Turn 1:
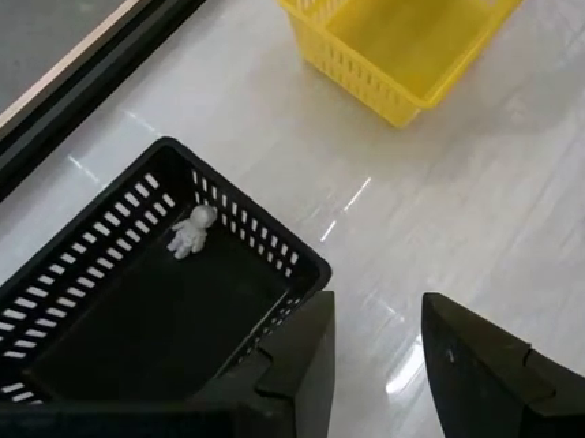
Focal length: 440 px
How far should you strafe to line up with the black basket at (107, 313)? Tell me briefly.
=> Something like 14.2 cm left.
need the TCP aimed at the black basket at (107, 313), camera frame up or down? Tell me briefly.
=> Go down to aim at the black basket at (107, 313).
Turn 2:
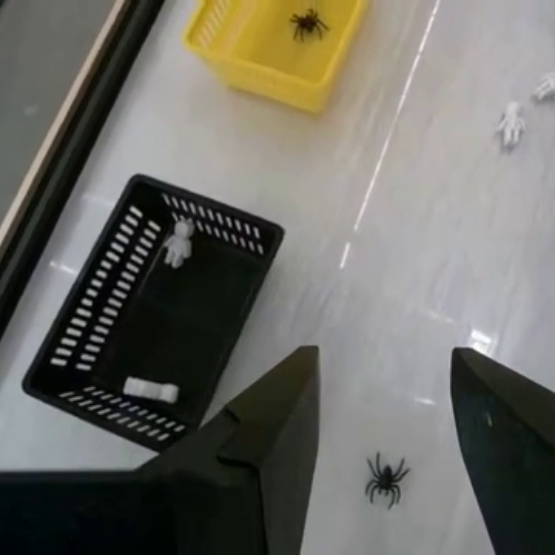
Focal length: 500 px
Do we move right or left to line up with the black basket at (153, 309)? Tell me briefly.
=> Left.
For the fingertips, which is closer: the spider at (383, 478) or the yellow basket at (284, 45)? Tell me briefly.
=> The answer is the spider.
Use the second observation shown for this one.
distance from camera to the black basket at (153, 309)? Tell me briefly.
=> Around 36.3 cm.
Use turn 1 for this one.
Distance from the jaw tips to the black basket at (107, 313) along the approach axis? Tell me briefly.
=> Around 12.0 cm to go.
